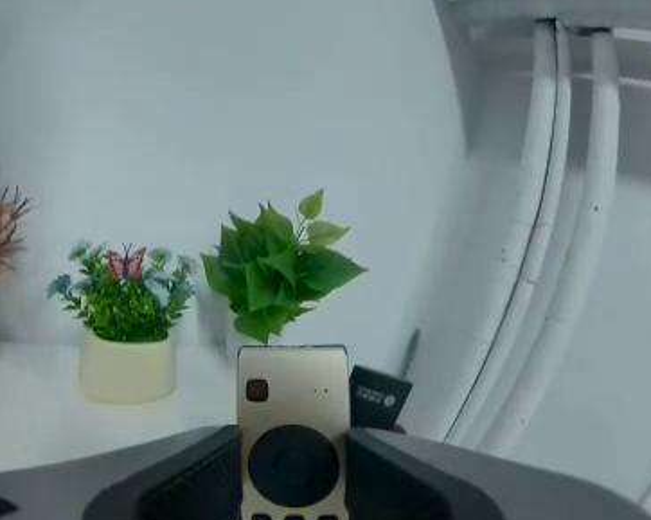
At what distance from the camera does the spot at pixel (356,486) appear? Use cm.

Roughly 9 centimeters.

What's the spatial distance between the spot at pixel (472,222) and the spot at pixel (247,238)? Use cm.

The distance is about 97 centimeters.

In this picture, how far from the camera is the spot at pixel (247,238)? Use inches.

14 inches from the camera.

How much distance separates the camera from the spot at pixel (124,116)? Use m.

Looks like 0.32 meters.

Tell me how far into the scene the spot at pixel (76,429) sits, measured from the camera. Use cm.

The depth is 18 centimeters.

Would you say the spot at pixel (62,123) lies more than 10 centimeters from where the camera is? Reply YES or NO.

YES

